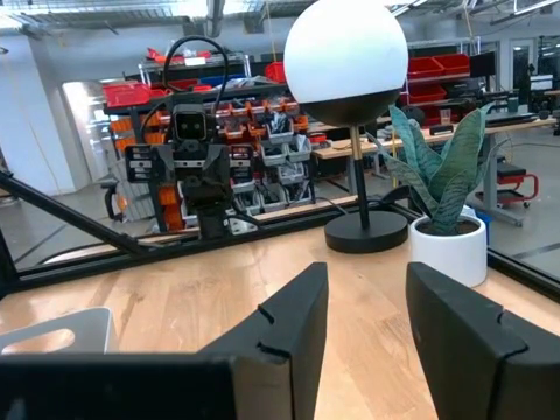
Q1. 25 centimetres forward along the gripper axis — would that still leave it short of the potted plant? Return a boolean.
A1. True

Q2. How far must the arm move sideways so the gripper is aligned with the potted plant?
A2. Right: 13 centimetres

